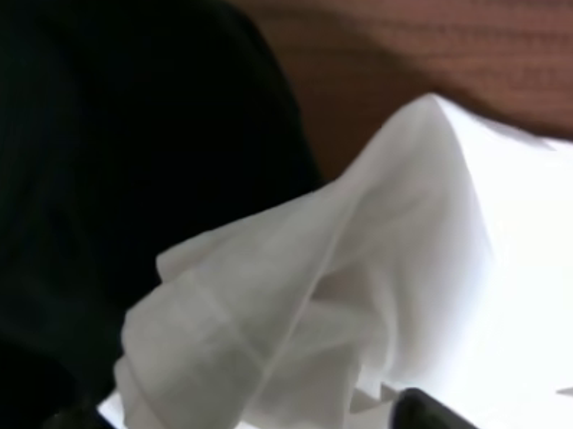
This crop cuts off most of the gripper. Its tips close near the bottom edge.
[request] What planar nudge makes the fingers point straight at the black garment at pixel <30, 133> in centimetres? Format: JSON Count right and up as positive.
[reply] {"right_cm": -7.5, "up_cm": 3.7}
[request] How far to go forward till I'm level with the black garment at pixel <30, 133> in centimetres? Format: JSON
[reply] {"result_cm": 9.3}
